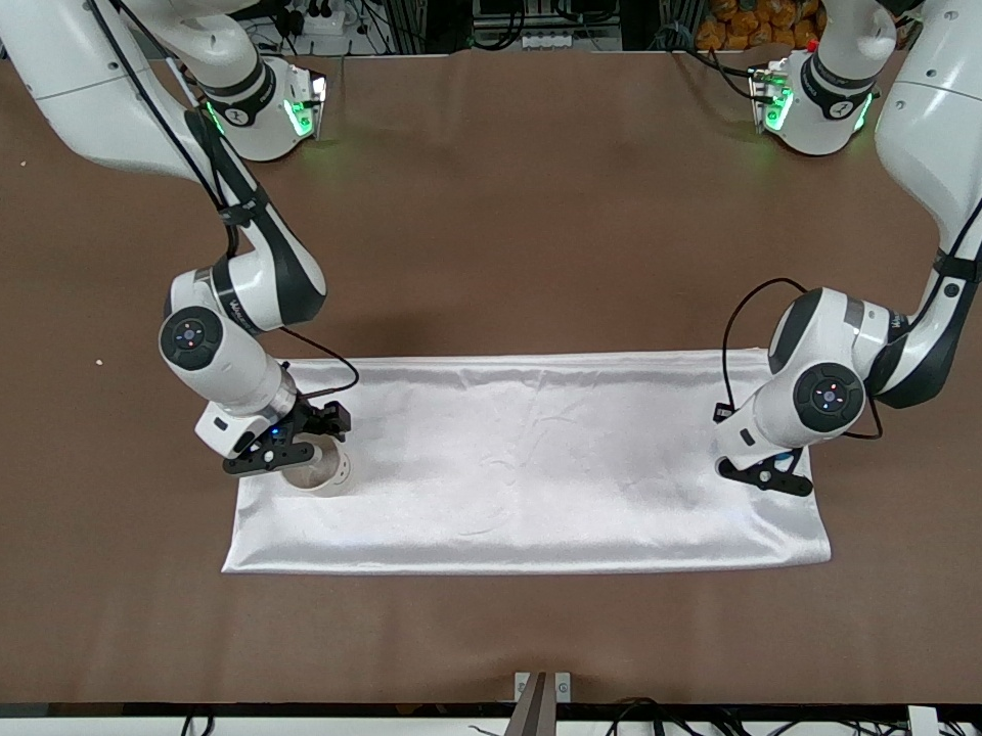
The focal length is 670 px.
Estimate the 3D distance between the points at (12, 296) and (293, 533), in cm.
69.0
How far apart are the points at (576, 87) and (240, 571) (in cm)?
104.0
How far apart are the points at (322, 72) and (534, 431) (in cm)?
85.1
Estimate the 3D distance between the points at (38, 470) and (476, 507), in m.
0.71
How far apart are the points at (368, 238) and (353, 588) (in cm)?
60.2
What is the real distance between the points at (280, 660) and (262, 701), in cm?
5.8
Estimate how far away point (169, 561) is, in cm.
102.8
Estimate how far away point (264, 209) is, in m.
0.74
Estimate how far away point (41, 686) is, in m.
0.97
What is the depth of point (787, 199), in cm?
121.8
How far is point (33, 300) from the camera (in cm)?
118.7
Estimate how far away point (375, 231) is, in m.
1.22
